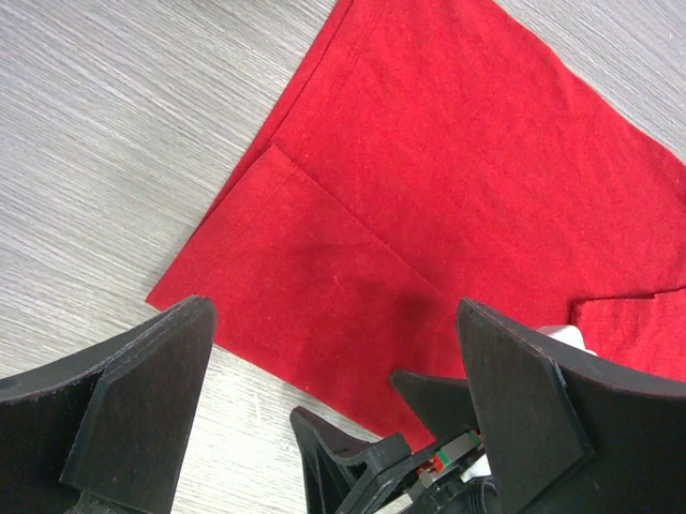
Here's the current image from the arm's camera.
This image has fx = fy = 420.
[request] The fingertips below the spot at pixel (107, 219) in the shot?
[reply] yes
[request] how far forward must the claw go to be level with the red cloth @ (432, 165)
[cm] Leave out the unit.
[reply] 20.2
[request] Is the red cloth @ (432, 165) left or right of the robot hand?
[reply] right
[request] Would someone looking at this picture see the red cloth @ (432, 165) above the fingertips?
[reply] yes
